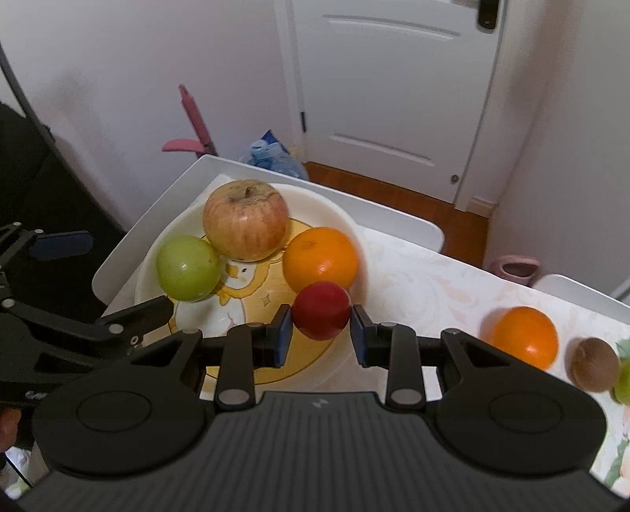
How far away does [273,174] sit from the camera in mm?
280

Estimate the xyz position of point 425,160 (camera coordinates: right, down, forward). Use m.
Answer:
(0.455, -0.350, 1.161)

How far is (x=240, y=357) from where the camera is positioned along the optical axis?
0.075 meters

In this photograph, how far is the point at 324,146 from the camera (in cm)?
136.4

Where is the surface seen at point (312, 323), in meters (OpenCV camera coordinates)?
(-0.002, 0.038, 0.133)

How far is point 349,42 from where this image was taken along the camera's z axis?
0.893m

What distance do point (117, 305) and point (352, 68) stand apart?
1088mm

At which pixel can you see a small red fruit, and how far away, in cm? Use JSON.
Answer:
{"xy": [322, 310], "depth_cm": 13.3}

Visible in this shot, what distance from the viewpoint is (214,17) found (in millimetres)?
665

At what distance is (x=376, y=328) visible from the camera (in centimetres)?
10.4

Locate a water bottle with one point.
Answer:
[278, 158]

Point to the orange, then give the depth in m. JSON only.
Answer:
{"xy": [320, 258], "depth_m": 0.209}

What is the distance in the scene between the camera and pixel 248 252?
0.738ft

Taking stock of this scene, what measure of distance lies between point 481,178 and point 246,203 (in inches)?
45.81

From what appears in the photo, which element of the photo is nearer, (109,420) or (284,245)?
(109,420)

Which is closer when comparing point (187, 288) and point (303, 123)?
point (187, 288)

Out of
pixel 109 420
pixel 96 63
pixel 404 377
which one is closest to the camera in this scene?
pixel 109 420

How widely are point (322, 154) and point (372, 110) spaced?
38.9 cm

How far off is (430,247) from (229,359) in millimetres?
221

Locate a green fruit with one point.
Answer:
(624, 382)

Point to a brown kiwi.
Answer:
(595, 364)

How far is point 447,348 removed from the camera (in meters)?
0.078
